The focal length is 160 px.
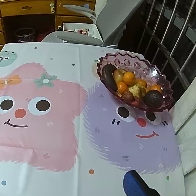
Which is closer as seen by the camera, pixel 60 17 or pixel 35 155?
pixel 35 155

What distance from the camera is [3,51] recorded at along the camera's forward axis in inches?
23.10

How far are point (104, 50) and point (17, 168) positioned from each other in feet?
1.971

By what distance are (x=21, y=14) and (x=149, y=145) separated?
1392 millimetres

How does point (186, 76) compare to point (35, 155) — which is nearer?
point (35, 155)

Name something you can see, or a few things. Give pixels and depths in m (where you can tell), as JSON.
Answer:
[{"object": "grey office chair", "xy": [110, 23], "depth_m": 0.861}, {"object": "cloth", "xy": [31, 132], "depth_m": 0.377}, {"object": "dark avocado", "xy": [153, 98], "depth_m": 0.440}, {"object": "purple glass bowl", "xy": [149, 69]}, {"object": "wooden desk", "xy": [26, 10], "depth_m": 1.128}]

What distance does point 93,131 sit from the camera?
423 millimetres

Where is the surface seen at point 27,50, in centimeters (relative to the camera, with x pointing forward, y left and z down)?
(61.0, 28.6, -21.5)

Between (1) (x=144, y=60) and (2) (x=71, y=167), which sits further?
(1) (x=144, y=60)

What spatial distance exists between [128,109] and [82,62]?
0.259 metres

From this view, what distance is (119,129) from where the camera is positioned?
1.469 feet

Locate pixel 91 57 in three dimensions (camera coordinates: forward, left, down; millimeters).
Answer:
(650, 21, -171)

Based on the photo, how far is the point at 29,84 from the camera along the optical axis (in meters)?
0.487

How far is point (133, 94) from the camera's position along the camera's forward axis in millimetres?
484

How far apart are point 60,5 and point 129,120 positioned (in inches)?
45.59

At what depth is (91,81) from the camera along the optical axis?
551mm

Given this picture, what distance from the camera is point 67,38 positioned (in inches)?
27.60

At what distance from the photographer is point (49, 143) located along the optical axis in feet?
1.217
